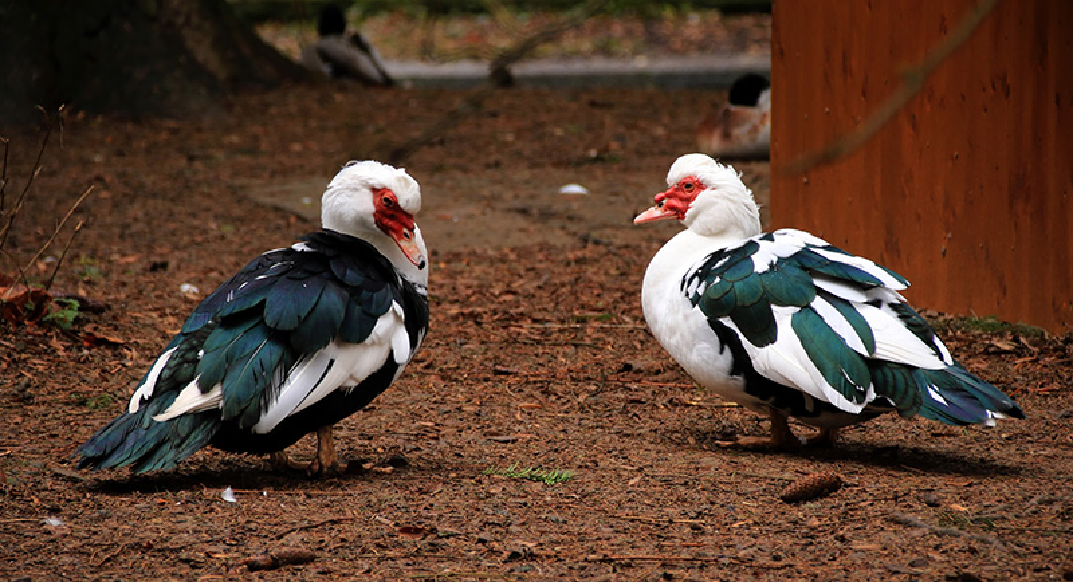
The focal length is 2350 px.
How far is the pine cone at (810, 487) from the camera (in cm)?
767.6
